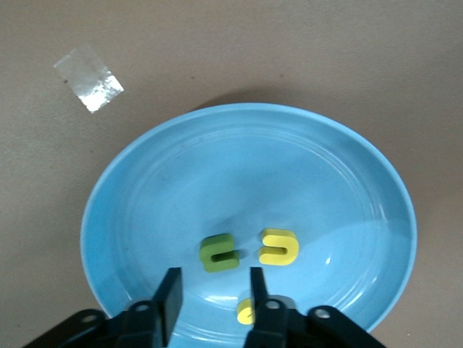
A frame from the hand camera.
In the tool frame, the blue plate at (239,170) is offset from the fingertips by 1 cm right, 7 cm up and 1 cm forward.
